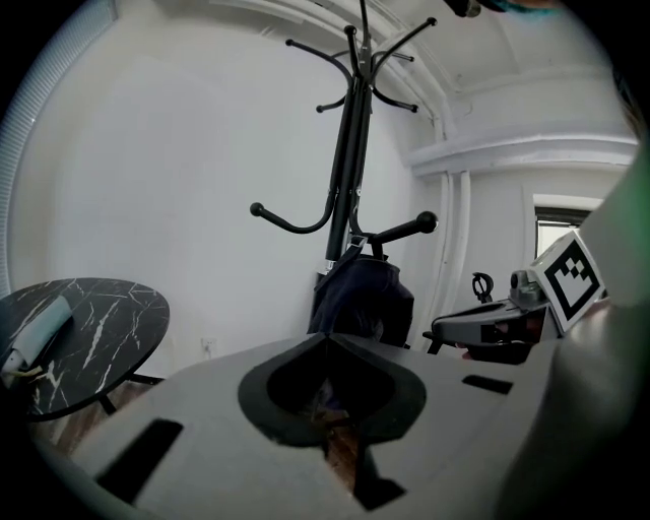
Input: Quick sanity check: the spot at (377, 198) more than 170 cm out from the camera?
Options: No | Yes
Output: No
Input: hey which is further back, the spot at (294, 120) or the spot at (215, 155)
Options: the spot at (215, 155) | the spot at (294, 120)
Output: the spot at (294, 120)
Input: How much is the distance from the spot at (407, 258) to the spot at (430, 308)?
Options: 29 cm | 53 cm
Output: 53 cm
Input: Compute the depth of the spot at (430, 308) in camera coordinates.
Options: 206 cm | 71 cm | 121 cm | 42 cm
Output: 121 cm
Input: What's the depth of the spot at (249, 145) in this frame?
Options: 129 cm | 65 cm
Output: 65 cm
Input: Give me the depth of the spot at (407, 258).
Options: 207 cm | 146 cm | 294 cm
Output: 146 cm
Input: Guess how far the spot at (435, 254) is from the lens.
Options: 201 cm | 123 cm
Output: 123 cm
